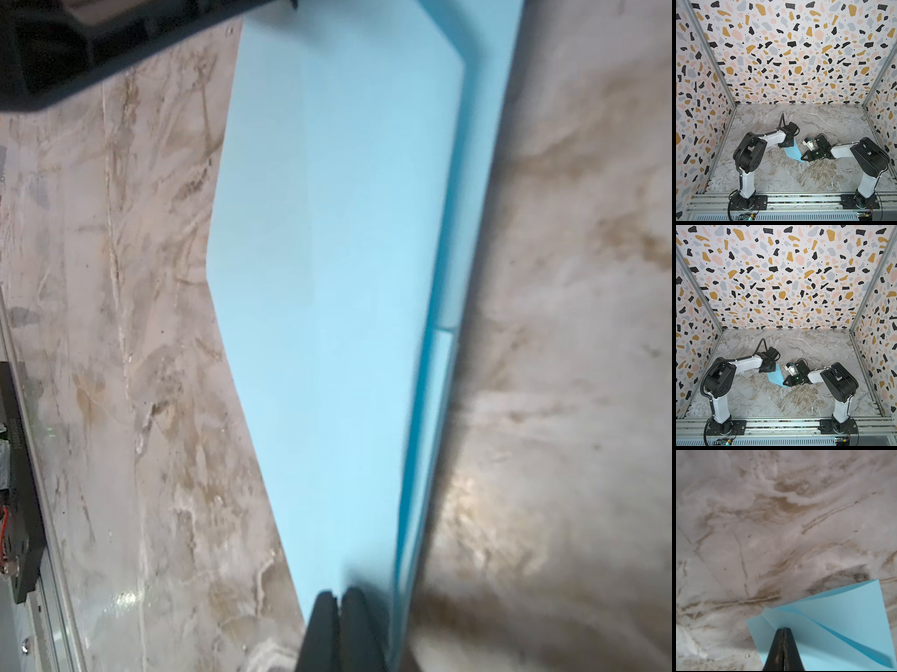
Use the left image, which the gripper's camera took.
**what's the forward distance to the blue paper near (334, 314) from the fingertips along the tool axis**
Around 3.3 cm.

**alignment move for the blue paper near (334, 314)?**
0.0 cm left, 5.1 cm up.

